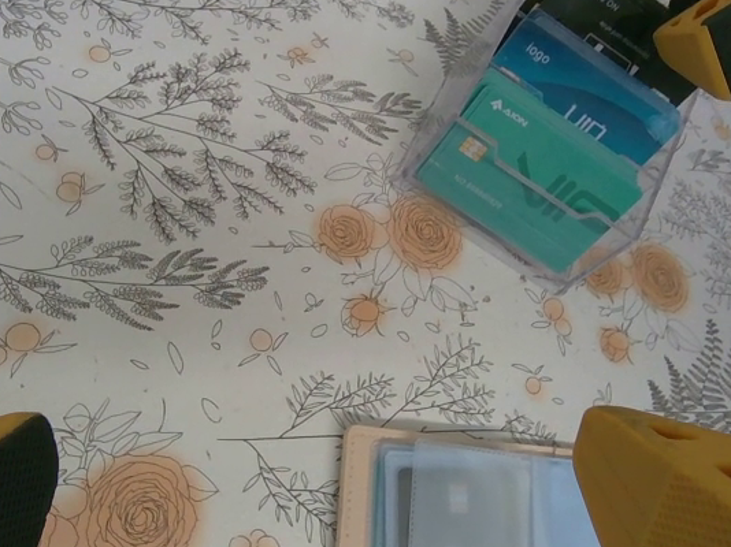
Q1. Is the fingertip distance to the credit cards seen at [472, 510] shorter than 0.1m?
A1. no

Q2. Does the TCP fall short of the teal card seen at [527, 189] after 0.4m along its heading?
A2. no

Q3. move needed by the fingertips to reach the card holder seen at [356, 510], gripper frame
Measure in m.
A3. right 0.019, down 0.117 and forward 0.076

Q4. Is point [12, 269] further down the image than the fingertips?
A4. no

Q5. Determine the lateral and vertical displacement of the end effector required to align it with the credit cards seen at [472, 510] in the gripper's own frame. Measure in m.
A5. right 0.068 and down 0.126

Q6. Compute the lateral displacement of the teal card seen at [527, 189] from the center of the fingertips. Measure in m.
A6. right 0.101

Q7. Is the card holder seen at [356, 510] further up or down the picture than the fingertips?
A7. down

